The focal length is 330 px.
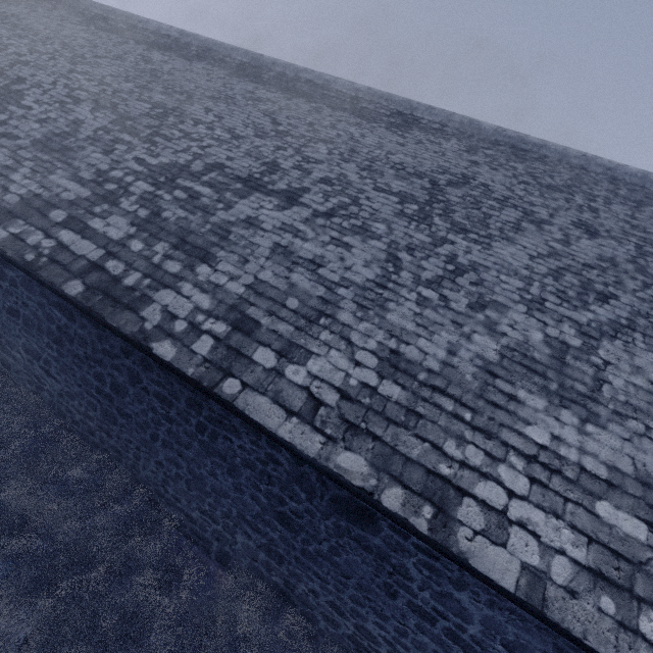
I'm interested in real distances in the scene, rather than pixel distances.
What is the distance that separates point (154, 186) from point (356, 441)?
20.9 feet

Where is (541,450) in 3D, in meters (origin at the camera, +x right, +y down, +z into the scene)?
(2.72, 1.57, 4.13)

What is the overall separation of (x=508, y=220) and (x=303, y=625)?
7687 mm

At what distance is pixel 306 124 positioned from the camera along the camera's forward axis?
8.39 m

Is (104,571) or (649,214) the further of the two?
(649,214)

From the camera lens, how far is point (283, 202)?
6.54 m

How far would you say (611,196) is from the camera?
7.09 metres

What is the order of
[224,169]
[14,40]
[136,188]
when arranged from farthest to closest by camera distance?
1. [14,40]
2. [224,169]
3. [136,188]

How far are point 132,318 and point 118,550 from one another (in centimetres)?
323

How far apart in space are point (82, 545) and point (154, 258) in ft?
14.1

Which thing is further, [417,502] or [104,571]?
[104,571]

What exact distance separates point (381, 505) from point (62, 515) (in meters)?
4.70

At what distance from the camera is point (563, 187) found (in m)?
7.22

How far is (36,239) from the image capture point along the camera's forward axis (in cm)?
577

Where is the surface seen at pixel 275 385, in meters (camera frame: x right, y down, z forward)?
(-0.69, 0.81, 4.48)

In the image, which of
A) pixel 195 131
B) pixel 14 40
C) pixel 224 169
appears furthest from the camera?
pixel 14 40

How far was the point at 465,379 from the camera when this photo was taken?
181 inches

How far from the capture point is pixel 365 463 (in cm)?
398

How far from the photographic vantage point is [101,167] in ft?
22.9

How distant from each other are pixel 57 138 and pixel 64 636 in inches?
368

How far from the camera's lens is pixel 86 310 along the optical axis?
200 inches

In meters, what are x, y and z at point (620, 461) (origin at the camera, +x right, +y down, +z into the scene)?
(3.68, 1.69, 4.09)

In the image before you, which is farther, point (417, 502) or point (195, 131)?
point (195, 131)
